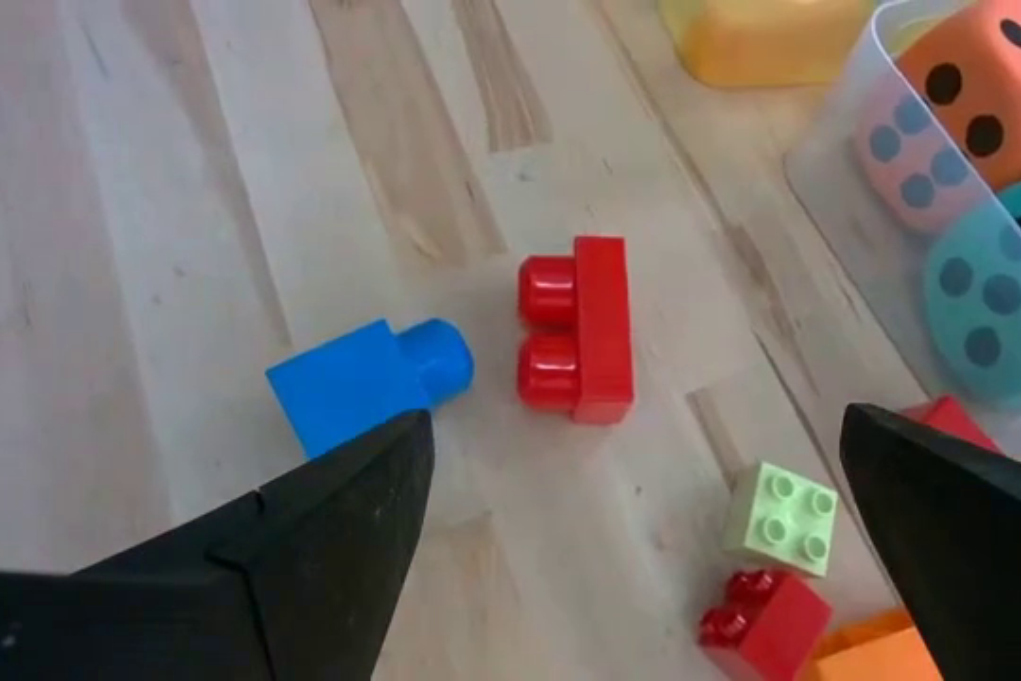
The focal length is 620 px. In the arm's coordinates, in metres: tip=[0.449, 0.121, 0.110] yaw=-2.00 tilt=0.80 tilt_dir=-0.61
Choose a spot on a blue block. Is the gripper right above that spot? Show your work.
Blue block: at (362, 384)
Going straight down, the gripper lands at: (565, 526)
Error right in the picture ≈ -0.068 m
Error up in the picture ≈ 0.035 m
Picture right, in the arm's axes = (cos(yaw), sin(yaw)) = (cos(-2.00), sin(-2.00)) = (-0.416, -0.909)
Picture up, in the arm's axes = (-sin(yaw), cos(yaw)) = (0.909, -0.416)
Move = error right * picture right + error up * picture up = -0.068 * (-0.416, -0.909) + 0.035 * (0.909, -0.416) = (0.060, 0.047) m
Target = tip + move = (0.449, 0.121) + (0.060, 0.047) = (0.509, 0.168) m
Length of the move = sqrt(0.060^2 + 0.047^2) = 0.076 m
Lined up (within 0.02 m)? 0.076 >= 0.02, so no
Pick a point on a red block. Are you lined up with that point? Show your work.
Red block: at (579, 326)
Going straight down, the gripper lands at: (565, 526)
Error right in the picture ≈ -0.001 m
Error up in the picture ≈ 0.062 m
Picture right, in the arm's axes = (cos(yaw), sin(yaw)) = (cos(-2.00), sin(-2.00)) = (-0.416, -0.909)
Picture up, in the arm's axes = (-sin(yaw), cos(yaw)) = (0.909, -0.416)
Move = error right * picture right + error up * picture up = -0.001 * (-0.416, -0.909) + 0.062 * (0.909, -0.416) = (0.057, -0.025) m
Target = tip + move = (0.449, 0.121) + (0.057, -0.025) = (0.506, 0.096) m
Length of the move = sqrt(0.057^2 + (-0.025)^2) = 0.062 m
Lined up (within 0.02 m)? 0.062 >= 0.02, so no
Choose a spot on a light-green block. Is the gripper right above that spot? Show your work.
Light-green block: at (787, 515)
Going straight down, the gripper lands at: (565, 526)
Error right in the picture ≈ 0.076 m
Error up in the picture ≈ 0.003 m
Picture right, in the arm's axes = (cos(yaw), sin(yaw)) = (cos(-2.00), sin(-2.00)) = (-0.416, -0.909)
Picture up, in the arm's axes = (-sin(yaw), cos(yaw)) = (0.909, -0.416)
Move = error right * picture right + error up * picture up = 0.076 * (-0.416, -0.909) + 0.003 * (0.909, -0.416) = (-0.029, -0.070) m
Target = tip + move = (0.449, 0.121) + (-0.029, -0.070) = (0.420, 0.051) m
Length of the move = sqrt((-0.029)^2 + (-0.070)^2) = 0.076 m
Lined up (within 0.02 m)? 0.076 >= 0.02, so no
